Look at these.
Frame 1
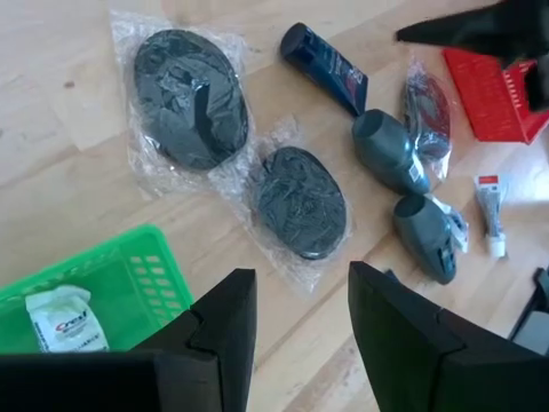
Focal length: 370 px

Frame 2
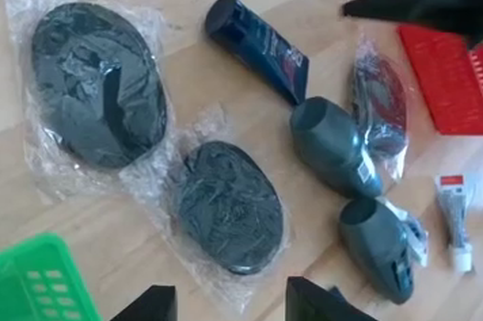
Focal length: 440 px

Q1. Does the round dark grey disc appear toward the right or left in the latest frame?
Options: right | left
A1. left

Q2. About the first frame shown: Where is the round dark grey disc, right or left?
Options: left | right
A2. left

